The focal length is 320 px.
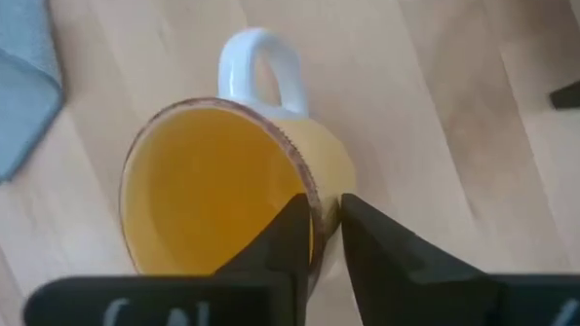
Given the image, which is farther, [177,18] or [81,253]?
[81,253]

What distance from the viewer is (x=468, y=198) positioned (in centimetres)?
20.6

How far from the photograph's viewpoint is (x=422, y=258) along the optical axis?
0.210 ft

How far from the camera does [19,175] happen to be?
9.05 inches

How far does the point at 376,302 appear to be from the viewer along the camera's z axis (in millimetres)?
72

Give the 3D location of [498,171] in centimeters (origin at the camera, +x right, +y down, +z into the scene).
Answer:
(13.6, 0.6, 20.3)

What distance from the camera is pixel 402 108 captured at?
20.3cm

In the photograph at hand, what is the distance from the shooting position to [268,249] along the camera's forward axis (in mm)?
67

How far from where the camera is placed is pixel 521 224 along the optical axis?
205 mm

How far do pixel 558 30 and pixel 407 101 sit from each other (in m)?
0.099

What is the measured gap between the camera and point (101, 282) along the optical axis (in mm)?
35

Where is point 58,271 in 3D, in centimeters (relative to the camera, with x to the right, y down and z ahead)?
(-17.4, 8.1, 23.6)

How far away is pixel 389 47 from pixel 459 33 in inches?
1.74

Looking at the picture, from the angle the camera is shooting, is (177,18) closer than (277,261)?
No

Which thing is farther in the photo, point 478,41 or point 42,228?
point 42,228

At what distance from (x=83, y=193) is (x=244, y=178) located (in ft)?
0.539

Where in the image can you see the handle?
[265, 68]
